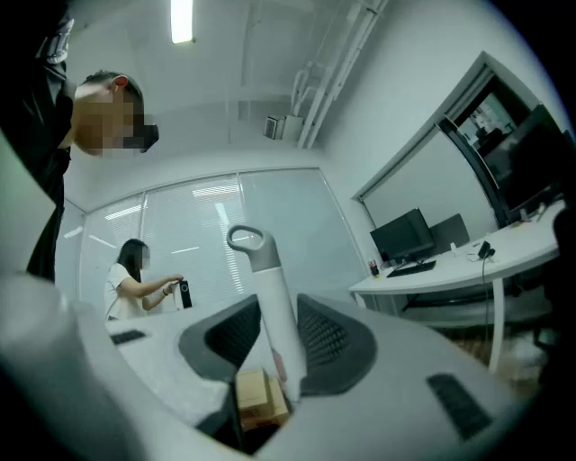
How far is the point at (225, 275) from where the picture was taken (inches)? 42.0 in
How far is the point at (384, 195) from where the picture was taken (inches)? 52.4 in
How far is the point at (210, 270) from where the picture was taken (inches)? 41.2 in
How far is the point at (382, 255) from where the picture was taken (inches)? 48.8 in
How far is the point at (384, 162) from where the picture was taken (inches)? 43.7 in
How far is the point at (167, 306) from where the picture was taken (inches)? 32.9 in
